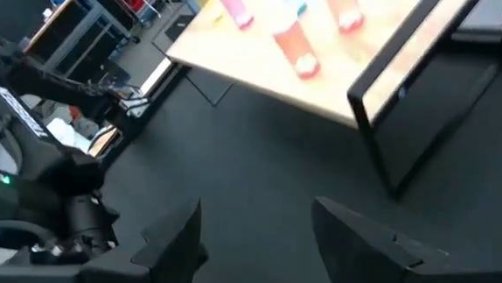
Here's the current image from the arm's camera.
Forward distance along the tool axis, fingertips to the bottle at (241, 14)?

12.2 inches

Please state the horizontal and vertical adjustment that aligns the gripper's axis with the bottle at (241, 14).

right: 0.2 inches and up: 4.0 inches

